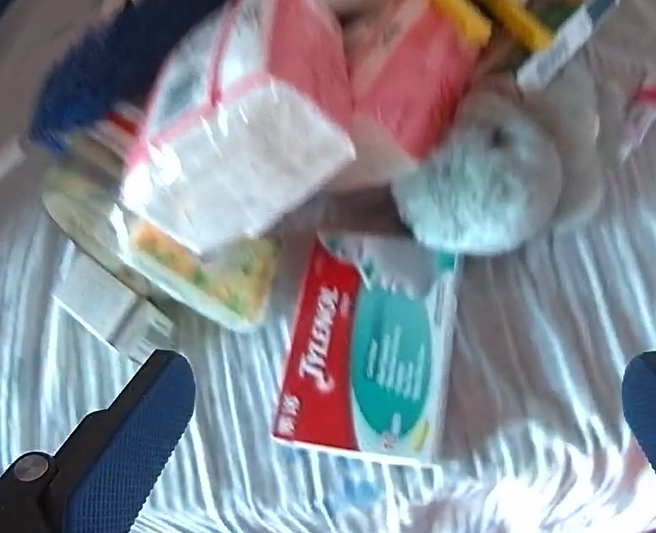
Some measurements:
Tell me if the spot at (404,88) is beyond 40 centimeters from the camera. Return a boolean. False
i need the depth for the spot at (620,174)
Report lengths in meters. About 0.255 meters.
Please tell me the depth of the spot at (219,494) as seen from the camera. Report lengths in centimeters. About 21.9 centimeters.
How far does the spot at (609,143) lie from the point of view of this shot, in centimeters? About 26.3 centimeters.
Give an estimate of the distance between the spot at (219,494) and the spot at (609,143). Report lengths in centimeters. About 27.7 centimeters.
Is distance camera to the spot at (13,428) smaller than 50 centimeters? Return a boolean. True
